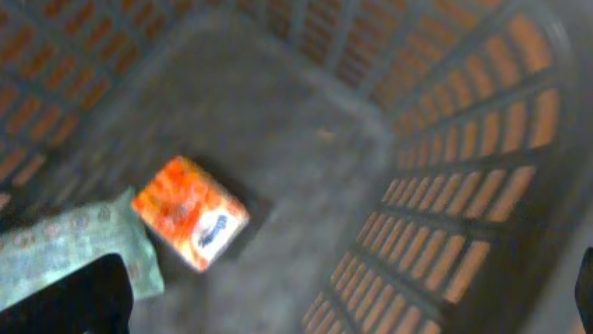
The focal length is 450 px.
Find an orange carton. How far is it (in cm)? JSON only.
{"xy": [186, 207], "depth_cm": 33.6}
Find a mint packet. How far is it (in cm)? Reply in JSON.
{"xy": [18, 260], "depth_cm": 31.1}
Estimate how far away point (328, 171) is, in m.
0.378
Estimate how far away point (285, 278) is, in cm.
35.8
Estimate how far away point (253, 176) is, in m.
0.370
